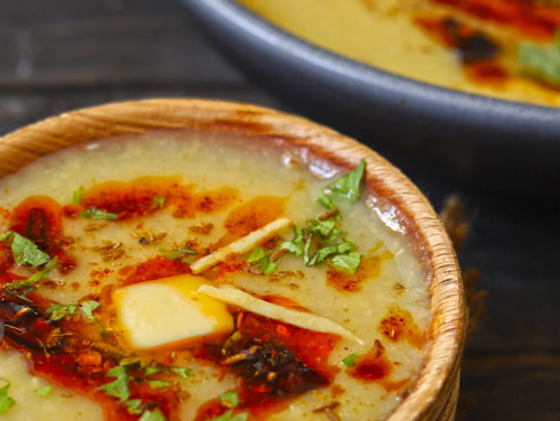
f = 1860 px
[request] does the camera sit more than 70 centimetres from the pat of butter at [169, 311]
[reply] No.
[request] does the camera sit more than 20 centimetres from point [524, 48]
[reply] Yes.
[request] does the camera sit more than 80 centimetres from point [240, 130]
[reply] No.
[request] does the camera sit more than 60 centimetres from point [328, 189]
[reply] No.
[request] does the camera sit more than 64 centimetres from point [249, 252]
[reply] No.
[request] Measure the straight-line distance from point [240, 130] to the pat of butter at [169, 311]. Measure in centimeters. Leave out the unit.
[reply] 6.1
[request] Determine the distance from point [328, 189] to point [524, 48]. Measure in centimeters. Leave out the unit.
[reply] 10.6
